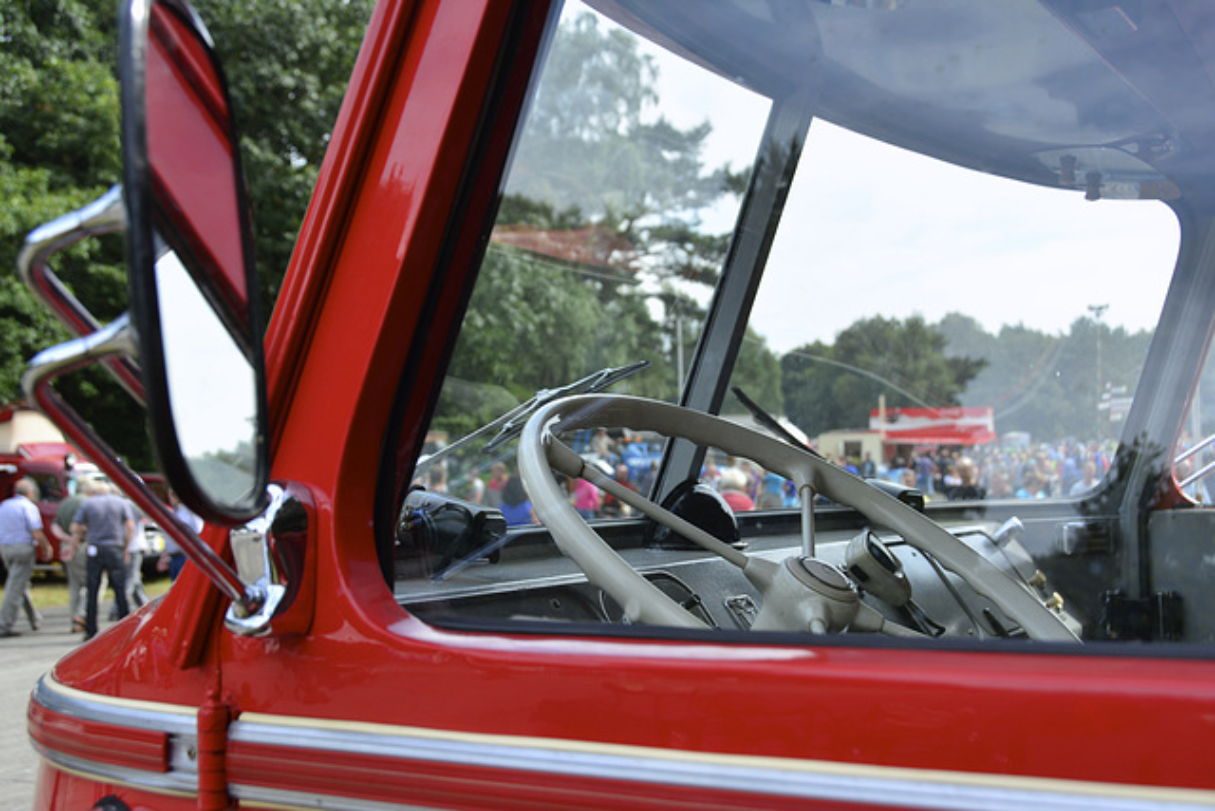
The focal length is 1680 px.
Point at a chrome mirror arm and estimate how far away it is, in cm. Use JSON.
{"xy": [109, 458], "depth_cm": 103.9}
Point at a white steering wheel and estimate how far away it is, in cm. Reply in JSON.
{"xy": [777, 582], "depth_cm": 124.6}
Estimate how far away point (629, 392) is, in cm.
147.3
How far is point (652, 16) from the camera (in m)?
1.24
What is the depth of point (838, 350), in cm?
151.4
